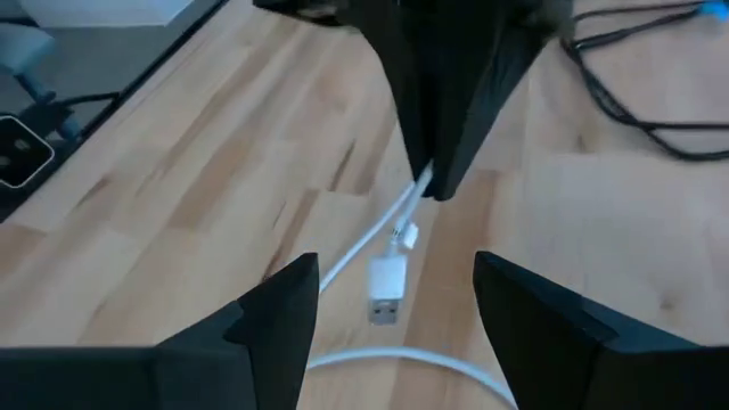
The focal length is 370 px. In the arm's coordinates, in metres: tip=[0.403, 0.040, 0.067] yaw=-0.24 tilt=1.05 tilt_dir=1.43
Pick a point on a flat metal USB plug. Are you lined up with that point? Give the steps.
Flat metal USB plug: pixel (385, 306)
Going straight down, the gripper lands at: (416, 353)
Gap right in the picture ≈ -0.010 m
Gap up in the picture ≈ 0.007 m
Picture right, in the arm's axes = (cos(yaw), sin(yaw)) = (cos(-0.24), sin(-0.24)) = (0.971, -0.238)
Picture up, in the arm's axes = (-sin(yaw), cos(yaw)) = (0.238, 0.971)
Move = gap right * picture right + gap up * picture up = -0.010 * (0.971, -0.238) + 0.007 * (0.238, 0.971) = (-0.008, 0.009) m
Goal = tip + move = (0.403, 0.040) + (-0.008, 0.009) = (0.395, 0.049) m
Length of the move = sqrt((-0.008)^2 + 0.009^2) = 0.012 m
Lined up (within 0.02 m)? 0.012 < 0.02, so yes
